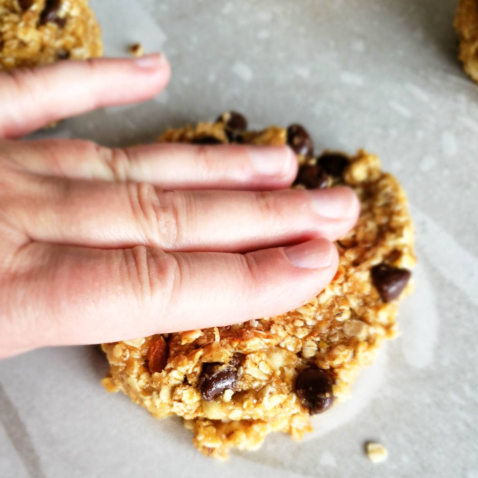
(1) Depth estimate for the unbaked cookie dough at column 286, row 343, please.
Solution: Approx. 0.184 m.
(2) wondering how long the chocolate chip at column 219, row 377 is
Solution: Approx. 0.014 m.
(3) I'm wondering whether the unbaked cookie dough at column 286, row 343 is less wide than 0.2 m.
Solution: Yes.
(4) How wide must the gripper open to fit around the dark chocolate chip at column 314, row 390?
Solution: Approx. 0.009 m.
